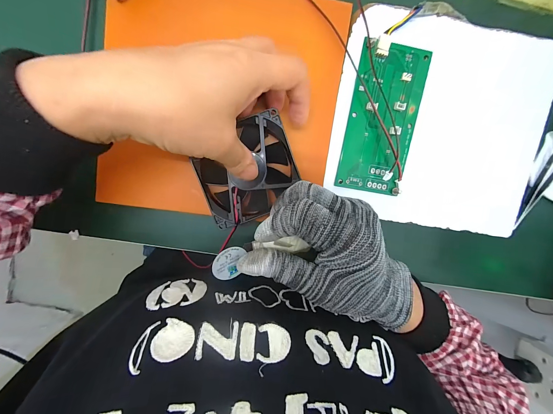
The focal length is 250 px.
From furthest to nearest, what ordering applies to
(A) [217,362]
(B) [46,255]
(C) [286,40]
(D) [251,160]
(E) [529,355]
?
1. (B) [46,255]
2. (E) [529,355]
3. (C) [286,40]
4. (D) [251,160]
5. (A) [217,362]

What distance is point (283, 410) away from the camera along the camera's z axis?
15.5 centimetres

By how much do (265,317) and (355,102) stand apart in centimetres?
20.2

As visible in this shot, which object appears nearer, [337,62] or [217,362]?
[217,362]

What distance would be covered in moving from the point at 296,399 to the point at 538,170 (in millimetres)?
327

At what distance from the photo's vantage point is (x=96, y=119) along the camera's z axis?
11.6cm

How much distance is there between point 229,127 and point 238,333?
137 millimetres

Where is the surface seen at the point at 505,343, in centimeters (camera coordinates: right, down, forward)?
(48.0, 28.6, 52.8)

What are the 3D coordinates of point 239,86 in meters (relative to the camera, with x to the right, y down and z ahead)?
(-0.021, -0.069, 0.144)

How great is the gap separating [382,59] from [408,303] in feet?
0.698

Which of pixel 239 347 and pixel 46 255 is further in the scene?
pixel 46 255

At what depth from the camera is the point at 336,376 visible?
164 millimetres

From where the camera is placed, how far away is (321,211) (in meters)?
0.159

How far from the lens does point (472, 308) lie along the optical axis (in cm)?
59.7

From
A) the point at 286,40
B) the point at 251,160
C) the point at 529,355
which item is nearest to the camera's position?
the point at 251,160

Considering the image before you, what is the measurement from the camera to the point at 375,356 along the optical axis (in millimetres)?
186

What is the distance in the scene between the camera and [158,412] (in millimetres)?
134

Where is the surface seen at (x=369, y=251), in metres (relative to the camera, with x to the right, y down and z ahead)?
(0.057, 0.028, 0.154)

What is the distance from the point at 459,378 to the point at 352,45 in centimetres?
33.0

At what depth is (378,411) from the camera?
6.33 inches

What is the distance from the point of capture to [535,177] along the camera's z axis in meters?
0.268

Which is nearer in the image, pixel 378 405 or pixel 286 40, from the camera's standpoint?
pixel 378 405

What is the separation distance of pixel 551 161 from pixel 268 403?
0.355 meters
